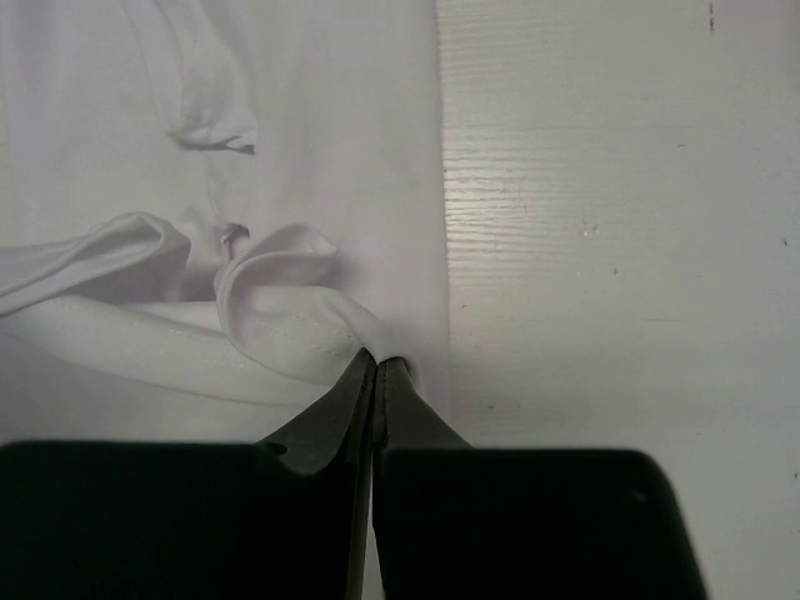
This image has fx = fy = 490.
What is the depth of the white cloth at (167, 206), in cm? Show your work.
True span ≈ 22.5 cm
Endpoints: (15, 206), (443, 206)
Span in pixels = 443 - 15 = 428 px
Depth = focal length × true span / span in pixels = 490 × 22.5 / 428 = 25.8 cm
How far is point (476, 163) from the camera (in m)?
0.241
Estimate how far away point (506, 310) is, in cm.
24.2
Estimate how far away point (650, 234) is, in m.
0.237
